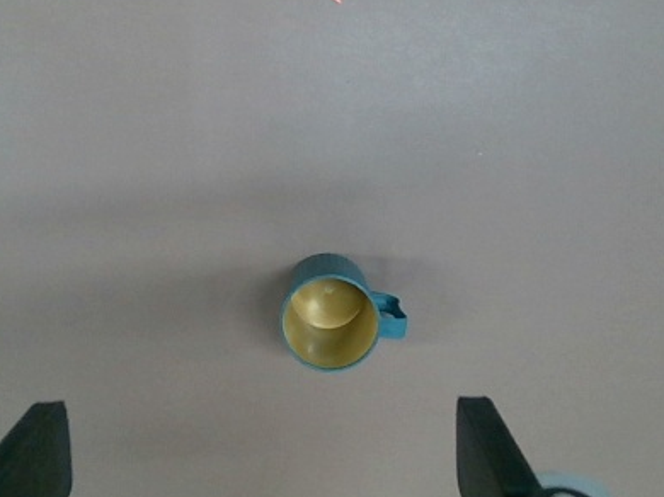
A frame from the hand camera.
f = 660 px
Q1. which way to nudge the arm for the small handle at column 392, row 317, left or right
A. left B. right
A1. B.

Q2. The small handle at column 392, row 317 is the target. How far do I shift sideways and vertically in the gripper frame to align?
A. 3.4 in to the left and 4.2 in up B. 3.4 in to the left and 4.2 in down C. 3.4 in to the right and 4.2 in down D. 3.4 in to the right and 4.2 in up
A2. C.

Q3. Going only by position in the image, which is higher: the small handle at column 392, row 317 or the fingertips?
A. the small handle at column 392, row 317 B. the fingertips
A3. A.

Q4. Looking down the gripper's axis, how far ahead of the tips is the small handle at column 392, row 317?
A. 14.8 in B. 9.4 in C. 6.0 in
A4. A.

